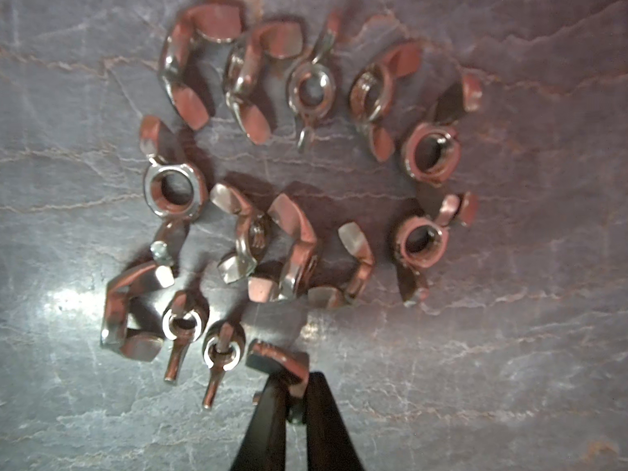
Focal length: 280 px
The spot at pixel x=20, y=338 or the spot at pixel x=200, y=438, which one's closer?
The spot at pixel x=20, y=338
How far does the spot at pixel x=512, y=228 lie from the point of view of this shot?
Around 11.4 centimeters
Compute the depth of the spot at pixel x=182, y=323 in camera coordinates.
Around 10.4 centimeters
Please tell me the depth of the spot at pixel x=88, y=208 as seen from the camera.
Around 8.9 centimeters
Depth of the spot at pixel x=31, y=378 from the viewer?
Around 10.2 centimeters
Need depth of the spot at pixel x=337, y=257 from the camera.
Around 10.6 centimeters
